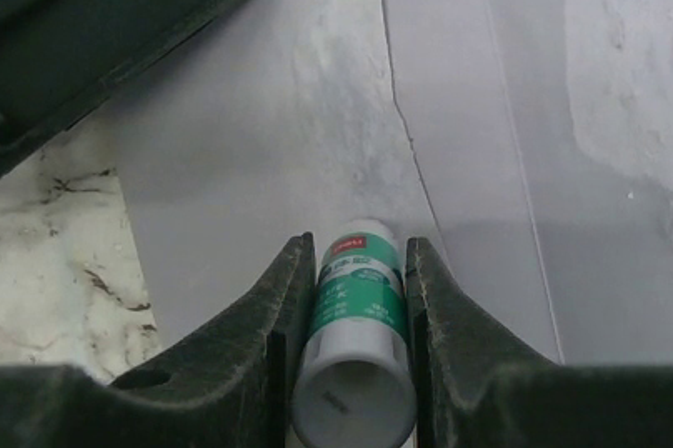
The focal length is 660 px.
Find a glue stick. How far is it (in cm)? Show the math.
Pixel: (353, 393)
Opposite edges: (307, 342), (405, 342)
Size in the image = 405 - 307 = 98 px
Actual size ≈ 1.6 cm
Depth = focal length × actual size / size in the image = 660 × 1.6 / 98 = 10.8 cm
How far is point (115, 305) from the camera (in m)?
0.192
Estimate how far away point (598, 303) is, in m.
0.167
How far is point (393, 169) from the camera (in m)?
0.173
